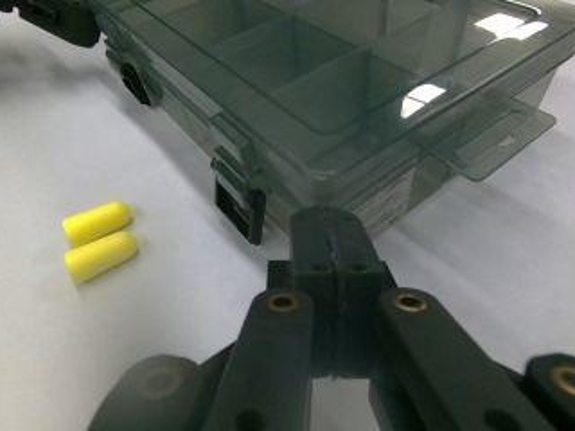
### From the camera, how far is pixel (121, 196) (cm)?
Looks like 17.5 centimeters.

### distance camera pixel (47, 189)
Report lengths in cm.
About 18.4 centimeters from the camera.

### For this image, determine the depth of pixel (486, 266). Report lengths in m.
Close to 0.132 meters.

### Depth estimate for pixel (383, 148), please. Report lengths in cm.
10.9 centimeters, roughly.

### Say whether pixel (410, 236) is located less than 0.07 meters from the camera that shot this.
no

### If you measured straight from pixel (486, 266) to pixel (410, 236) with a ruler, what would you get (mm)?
Just about 27 millimeters.

